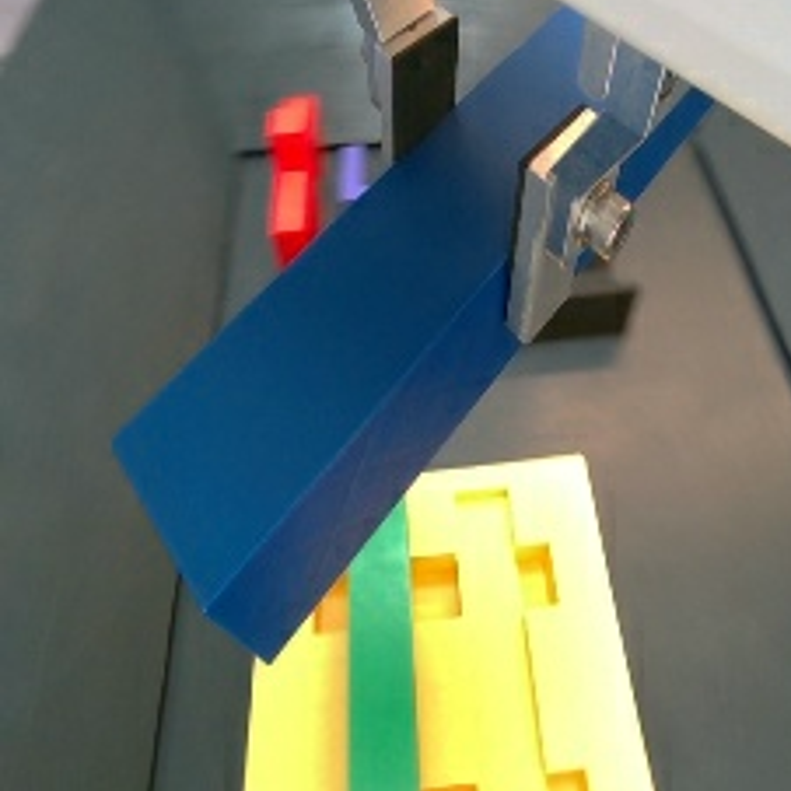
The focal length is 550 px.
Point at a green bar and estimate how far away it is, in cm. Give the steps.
Pixel: (383, 757)
Edge pixels: (351, 651), (411, 651)
Size in pixels = 411 − 351 = 60 px
Real size ≈ 3.4 cm
Depth = focal length × real size ÷ size in pixels = 550 × 3.4 ÷ 60 = 31.2 cm
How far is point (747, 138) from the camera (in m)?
0.622
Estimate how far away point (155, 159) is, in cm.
52.8
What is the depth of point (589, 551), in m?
0.369
